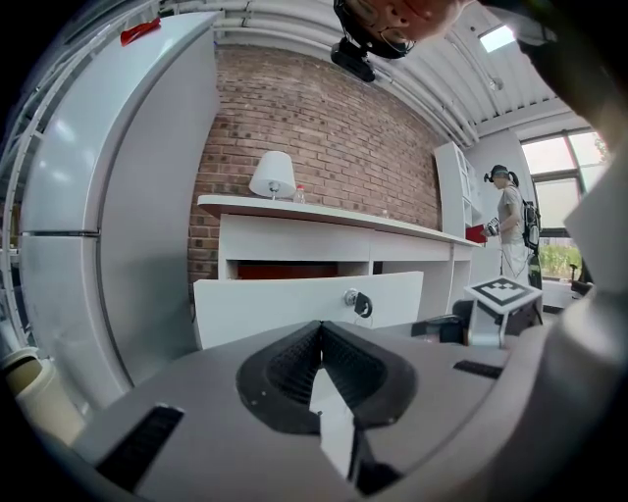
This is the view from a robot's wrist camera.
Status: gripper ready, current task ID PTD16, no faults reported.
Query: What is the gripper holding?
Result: A pale, pointed, blade-like object
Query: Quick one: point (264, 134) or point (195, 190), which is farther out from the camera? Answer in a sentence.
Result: In terms of distance to the camera, between point (195, 190) and point (264, 134) the larger belongs to point (264, 134).
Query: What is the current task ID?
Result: The current task ID is PTD16.
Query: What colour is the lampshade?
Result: White
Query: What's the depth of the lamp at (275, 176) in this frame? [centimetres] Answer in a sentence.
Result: The lamp at (275, 176) has a depth from the camera of 54.5 cm.
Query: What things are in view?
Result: There is a fridge, a white desk with a lamp on it, a brick wall, a white cabinet, windows and people.
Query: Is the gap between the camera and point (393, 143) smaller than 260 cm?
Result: yes
